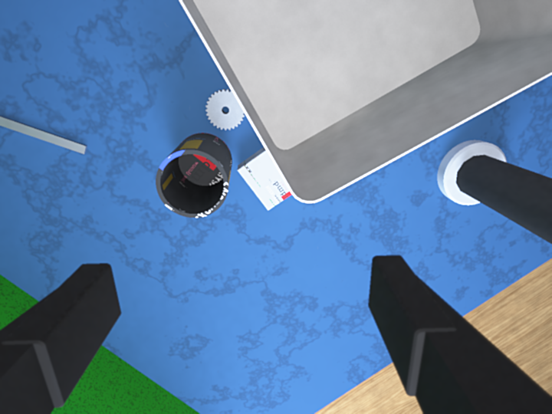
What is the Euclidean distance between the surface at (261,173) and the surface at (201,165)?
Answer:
0.081 m
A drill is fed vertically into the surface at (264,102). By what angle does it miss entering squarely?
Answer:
0°
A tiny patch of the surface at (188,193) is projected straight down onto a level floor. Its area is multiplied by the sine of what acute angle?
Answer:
0°
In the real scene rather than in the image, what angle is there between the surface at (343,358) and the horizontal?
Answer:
0°
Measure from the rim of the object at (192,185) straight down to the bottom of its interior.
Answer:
0.100 m
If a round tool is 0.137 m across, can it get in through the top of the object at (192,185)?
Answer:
no
